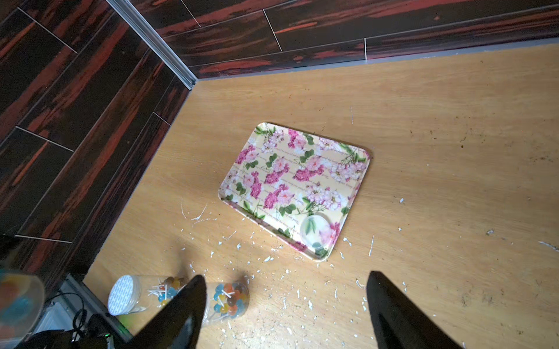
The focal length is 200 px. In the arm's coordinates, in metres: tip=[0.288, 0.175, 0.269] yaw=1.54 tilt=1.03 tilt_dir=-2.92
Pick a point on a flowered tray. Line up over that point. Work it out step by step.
Flowered tray: at (295, 175)
Going straight down, the gripper lands at: (347, 290)
Offset right in the image: about -0.076 m
Offset up in the image: about 0.201 m
Image right, in the arm's axes = (cos(yaw), sin(yaw)) = (cos(1.54), sin(1.54)) = (0.031, 1.000)
Image up, in the arm's axes = (-sin(yaw), cos(yaw)) = (-1.000, 0.031)
Move = offset right * image right + offset up * image up = -0.076 * (0.031, 1.000) + 0.201 * (-1.000, 0.031) = (-0.203, -0.070) m
Target = tip + move = (0.288, 0.175) + (-0.203, -0.070) = (0.085, 0.105) m
Distance to move = sqrt((-0.203)^2 + (-0.070)^2) = 0.215 m
Lined up already (within 0.02 m)? 0.215 >= 0.02, so no
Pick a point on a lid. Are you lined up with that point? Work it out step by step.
Lid: at (125, 292)
Going straight down, the gripper lands at: (347, 290)
Offset right in the image: about -0.338 m
Offset up in the image: about -0.008 m
Image right, in the arm's axes = (cos(yaw), sin(yaw)) = (cos(1.54), sin(1.54)) = (0.031, 1.000)
Image up, in the arm's axes = (-sin(yaw), cos(yaw)) = (-1.000, 0.031)
Move = offset right * image right + offset up * image up = -0.338 * (0.031, 1.000) + (-0.008) * (-1.000, 0.031) = (-0.002, -0.338) m
Target = tip + move = (0.288, 0.175) + (-0.002, -0.338) = (0.286, -0.163) m
Distance to move = sqrt((-0.002)^2 + (-0.338)^2) = 0.338 m
Lined up (within 0.02 m)? 0.338 >= 0.02, so no
